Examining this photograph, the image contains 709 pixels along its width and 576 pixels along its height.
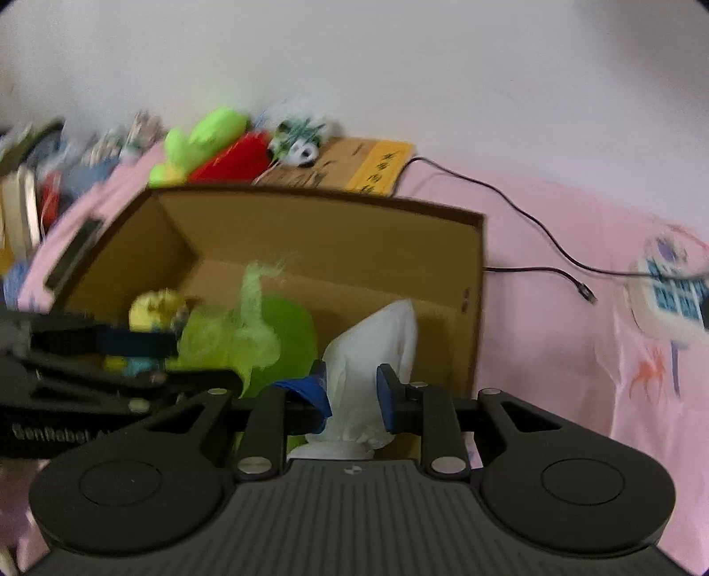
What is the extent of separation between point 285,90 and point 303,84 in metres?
0.036

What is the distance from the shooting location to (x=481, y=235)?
0.683 ft

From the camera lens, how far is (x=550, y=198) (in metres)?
0.385

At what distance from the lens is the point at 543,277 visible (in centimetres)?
31.2

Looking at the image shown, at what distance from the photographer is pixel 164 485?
4.4cm

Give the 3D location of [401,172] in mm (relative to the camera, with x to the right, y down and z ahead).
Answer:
(65, -161, 436)

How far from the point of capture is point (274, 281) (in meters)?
0.336

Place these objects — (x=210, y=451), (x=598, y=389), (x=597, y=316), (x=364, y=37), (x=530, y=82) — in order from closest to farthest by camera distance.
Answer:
(x=210, y=451), (x=598, y=389), (x=597, y=316), (x=530, y=82), (x=364, y=37)

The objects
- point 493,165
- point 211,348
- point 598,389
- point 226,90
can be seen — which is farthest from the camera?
point 226,90

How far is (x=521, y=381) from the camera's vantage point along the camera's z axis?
0.247 meters

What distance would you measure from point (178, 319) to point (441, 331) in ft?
0.725

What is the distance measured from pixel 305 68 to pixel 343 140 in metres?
0.135

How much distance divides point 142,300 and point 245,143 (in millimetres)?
290

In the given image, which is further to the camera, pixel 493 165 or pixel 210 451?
pixel 493 165

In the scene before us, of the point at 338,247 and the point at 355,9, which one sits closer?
the point at 338,247

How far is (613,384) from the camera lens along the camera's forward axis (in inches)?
8.88

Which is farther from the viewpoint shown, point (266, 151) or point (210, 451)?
point (266, 151)

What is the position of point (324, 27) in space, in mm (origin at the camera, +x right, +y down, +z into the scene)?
(-42, -364, 352)

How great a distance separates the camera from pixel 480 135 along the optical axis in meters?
0.408

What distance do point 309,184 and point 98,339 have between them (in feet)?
1.107

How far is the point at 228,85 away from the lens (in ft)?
1.556

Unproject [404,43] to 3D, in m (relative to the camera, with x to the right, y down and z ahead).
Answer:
(0.066, -0.320, 0.340)

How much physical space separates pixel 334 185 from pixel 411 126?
0.507 feet
